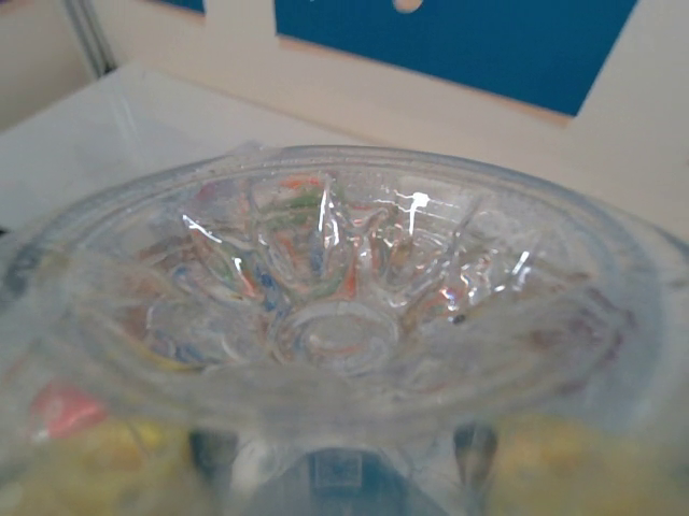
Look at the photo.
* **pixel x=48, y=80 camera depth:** 737 millimetres
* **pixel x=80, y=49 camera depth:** 762 millimetres
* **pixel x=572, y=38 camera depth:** 439 millimetres
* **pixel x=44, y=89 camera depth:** 737 millimetres
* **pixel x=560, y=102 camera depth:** 489 millimetres
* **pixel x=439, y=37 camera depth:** 500 millimetres
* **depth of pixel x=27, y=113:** 725 millimetres
